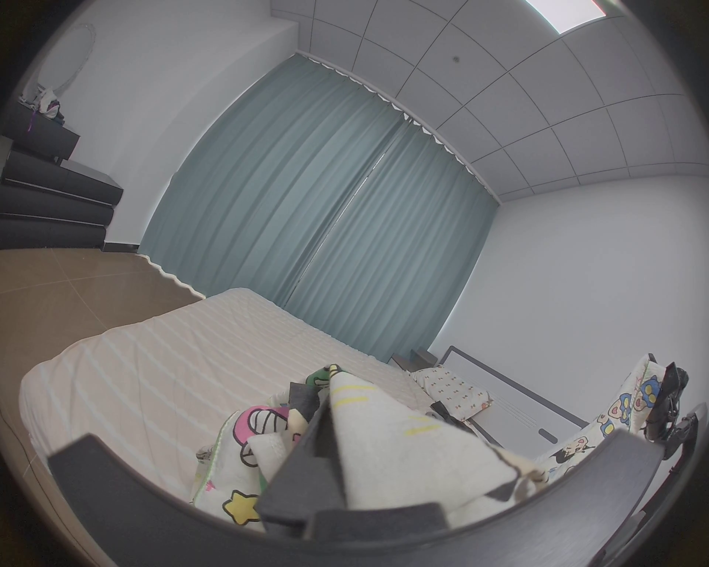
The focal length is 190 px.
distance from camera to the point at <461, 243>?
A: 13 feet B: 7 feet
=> B: 7 feet
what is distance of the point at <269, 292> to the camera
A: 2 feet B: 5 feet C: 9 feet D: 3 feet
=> B: 5 feet
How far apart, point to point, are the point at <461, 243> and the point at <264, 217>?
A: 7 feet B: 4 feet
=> A: 7 feet
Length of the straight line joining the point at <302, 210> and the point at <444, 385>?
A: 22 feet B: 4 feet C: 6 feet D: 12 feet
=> C: 6 feet
